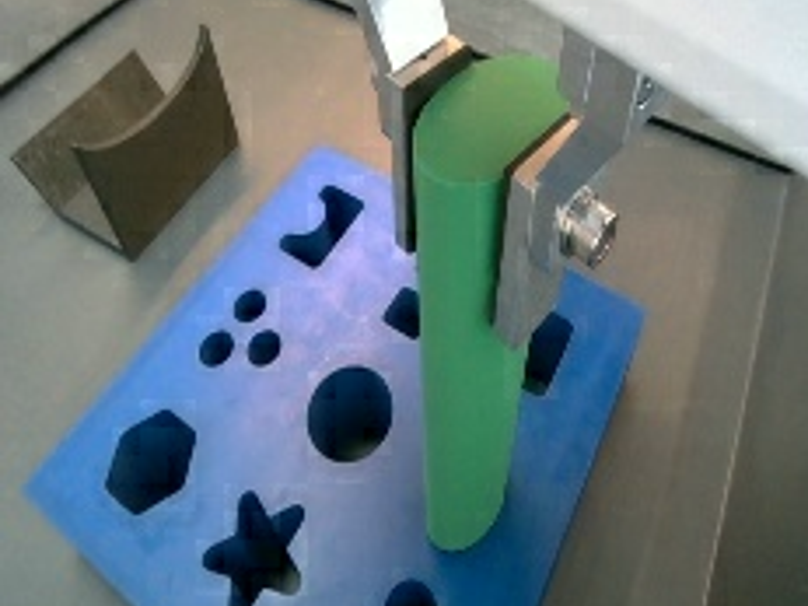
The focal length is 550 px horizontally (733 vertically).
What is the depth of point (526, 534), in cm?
24.3
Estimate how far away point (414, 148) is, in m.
0.126
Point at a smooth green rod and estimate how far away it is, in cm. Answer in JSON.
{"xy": [466, 138], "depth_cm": 12.6}
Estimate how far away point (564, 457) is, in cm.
26.0
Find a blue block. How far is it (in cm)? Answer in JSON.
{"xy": [309, 586], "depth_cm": 23.5}
